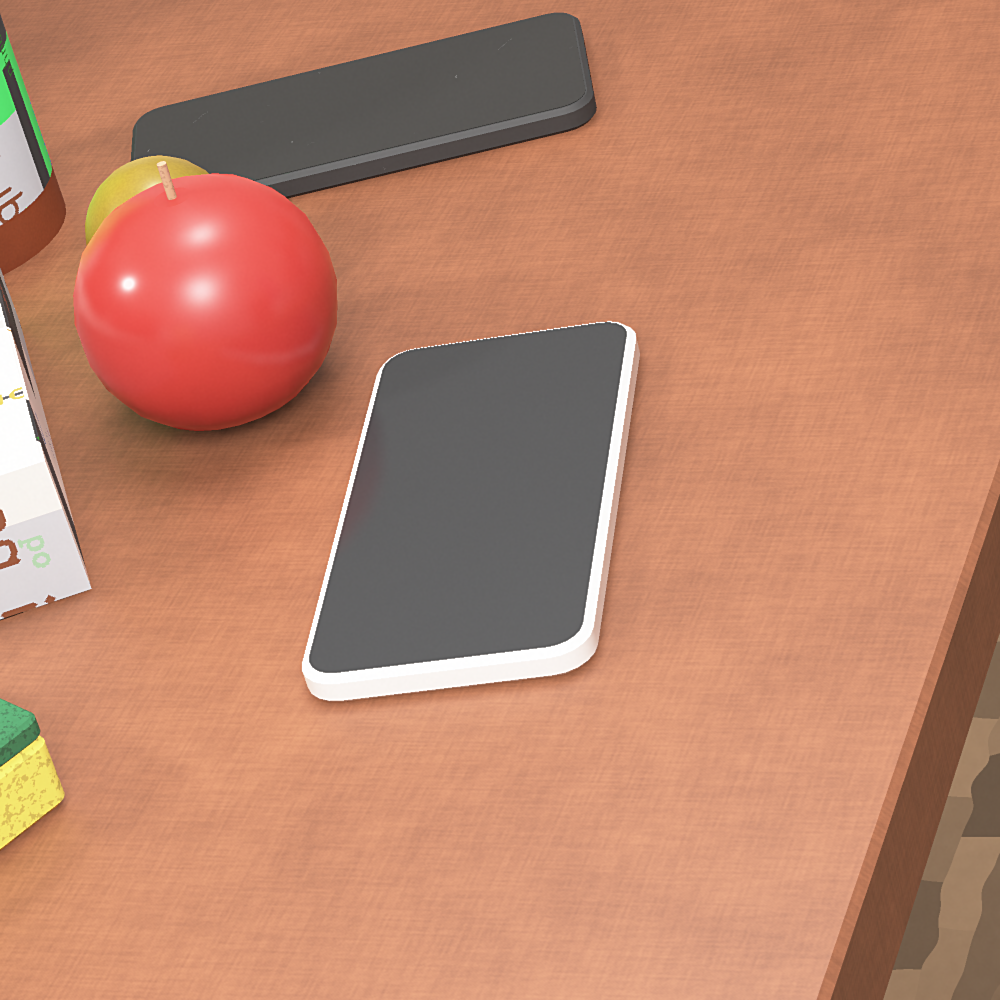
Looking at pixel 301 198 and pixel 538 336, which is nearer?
pixel 538 336

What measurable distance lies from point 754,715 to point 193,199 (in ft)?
0.742

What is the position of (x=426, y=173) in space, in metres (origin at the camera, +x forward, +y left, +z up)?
(1.024, 0.022, 0.096)

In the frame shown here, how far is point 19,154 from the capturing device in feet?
3.372

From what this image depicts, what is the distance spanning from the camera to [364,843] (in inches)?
30.17

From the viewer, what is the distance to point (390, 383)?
912 mm

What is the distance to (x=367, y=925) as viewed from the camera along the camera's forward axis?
74.2 cm

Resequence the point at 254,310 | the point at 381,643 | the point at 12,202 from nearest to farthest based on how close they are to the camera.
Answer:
the point at 381,643 → the point at 254,310 → the point at 12,202

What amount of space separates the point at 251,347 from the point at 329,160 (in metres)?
0.149

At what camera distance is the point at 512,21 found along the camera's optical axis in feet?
3.598

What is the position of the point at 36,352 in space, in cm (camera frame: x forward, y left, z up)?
(98.9, 13.2, 4.2)

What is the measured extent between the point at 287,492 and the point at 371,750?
0.120 m

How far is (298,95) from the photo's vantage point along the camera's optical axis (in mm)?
1069

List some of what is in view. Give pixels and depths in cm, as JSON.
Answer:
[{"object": "phone", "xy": [478, 515], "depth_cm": 85.0}]

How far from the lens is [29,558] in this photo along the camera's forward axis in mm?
869

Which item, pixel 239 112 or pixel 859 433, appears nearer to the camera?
pixel 859 433

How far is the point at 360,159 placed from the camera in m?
1.025

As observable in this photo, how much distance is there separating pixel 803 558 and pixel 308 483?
0.145 m
